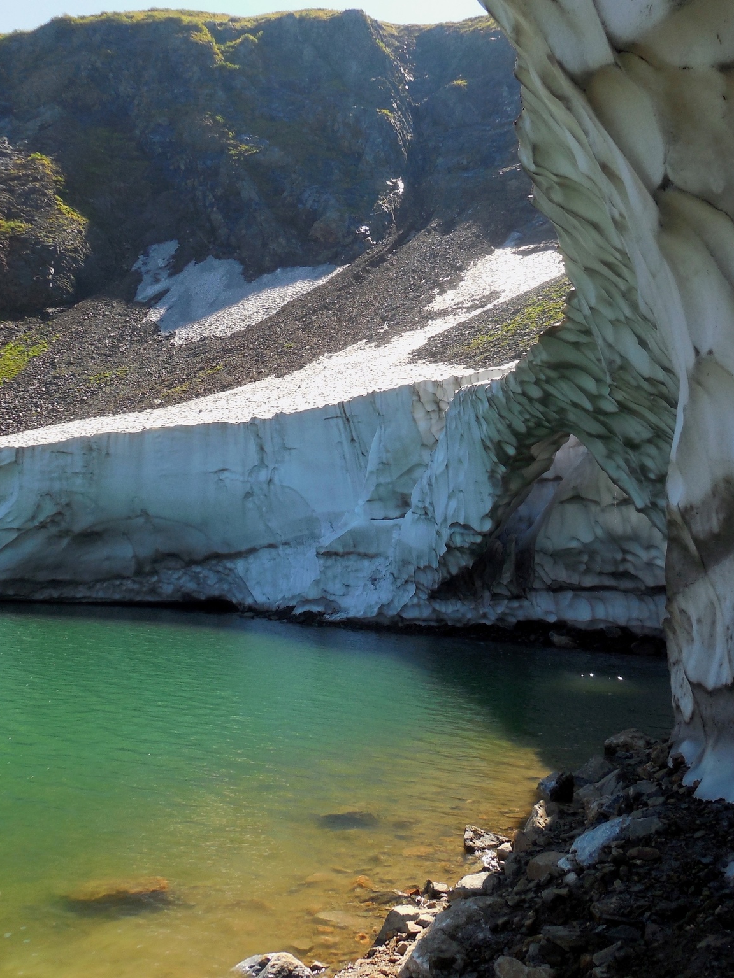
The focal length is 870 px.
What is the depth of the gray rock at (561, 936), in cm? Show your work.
Edge pixels: (541, 934), (587, 941)
Real size ~ 11.1 cm
Size in the image = sqrt((587 - 541)**2 + (941 - 934)**2) = 47 px
Depth = focal length * real size / size in the image = 870 * 11.1 / 47 = 205.5 cm
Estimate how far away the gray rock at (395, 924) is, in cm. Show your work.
Edge pixels: (411, 905), (376, 944)
Real size ~ 18.6 cm
Size in the image = sqrt((411 - 376)**2 + (944 - 905)**2) = 52 px
Depth = focal length * real size / size in the image = 870 * 18.6 / 52 = 311.2 cm
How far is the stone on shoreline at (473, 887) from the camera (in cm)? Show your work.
Edge pixels: (453, 887), (497, 880)
Real size ~ 16.3 cm
Size in the image = sqrt((497 - 453)**2 + (887 - 880)**2) = 45 px
Depth = focal length * real size / size in the image = 870 * 16.3 / 45 = 315.1 cm
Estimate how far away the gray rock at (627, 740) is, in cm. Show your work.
Edge pixels: (604, 750), (651, 739)
Real size ~ 28.4 cm
Size in the image = sqrt((651 - 604)**2 + (750 - 739)**2) = 48 px
Depth = focal length * real size / size in the image = 870 * 28.4 / 48 = 514.8 cm
